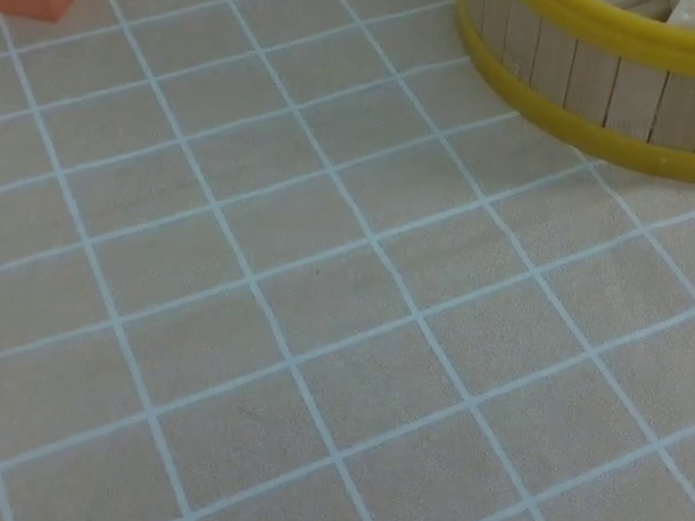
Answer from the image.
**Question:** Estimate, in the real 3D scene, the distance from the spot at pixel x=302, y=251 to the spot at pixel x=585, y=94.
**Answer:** 0.13m

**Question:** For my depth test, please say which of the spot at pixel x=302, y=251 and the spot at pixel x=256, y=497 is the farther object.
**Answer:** the spot at pixel x=302, y=251

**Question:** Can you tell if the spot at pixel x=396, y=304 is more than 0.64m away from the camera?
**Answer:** no

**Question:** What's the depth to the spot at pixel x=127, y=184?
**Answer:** 0.40m

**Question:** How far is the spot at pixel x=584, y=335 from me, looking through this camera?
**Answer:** 0.35m

